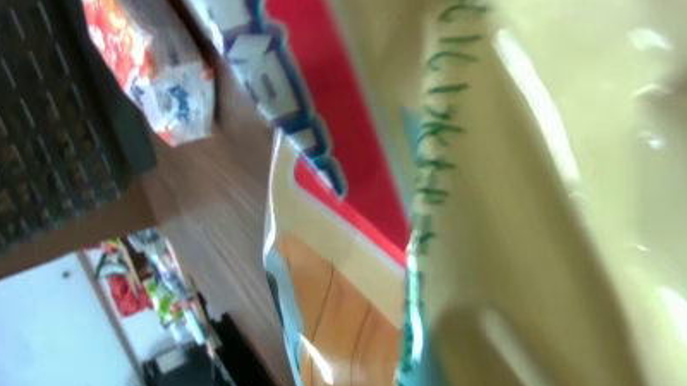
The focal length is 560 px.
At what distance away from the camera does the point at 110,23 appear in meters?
0.261

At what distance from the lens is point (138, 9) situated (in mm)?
255

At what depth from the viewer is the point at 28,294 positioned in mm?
2269

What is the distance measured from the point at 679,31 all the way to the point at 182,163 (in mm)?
411

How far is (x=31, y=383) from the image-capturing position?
7.648 feet

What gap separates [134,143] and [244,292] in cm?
24.5

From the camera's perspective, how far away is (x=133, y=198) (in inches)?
33.57

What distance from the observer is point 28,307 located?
2.278 metres

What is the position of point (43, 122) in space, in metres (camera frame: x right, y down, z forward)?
(-0.272, -0.064, 0.521)

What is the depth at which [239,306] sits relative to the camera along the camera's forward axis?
1.522 feet

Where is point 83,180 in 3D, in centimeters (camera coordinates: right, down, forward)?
(-25.5, -1.1, 56.1)

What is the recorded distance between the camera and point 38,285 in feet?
7.481

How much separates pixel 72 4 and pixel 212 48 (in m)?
0.336

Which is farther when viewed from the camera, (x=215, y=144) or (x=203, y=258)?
(x=203, y=258)

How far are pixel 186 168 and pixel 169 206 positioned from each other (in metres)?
0.242

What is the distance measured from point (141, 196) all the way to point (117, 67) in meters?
0.626

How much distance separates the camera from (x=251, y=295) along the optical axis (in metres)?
0.394

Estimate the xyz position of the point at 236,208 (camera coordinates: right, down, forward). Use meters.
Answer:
(-0.062, 0.009, 0.328)

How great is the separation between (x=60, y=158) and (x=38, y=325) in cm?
209.7
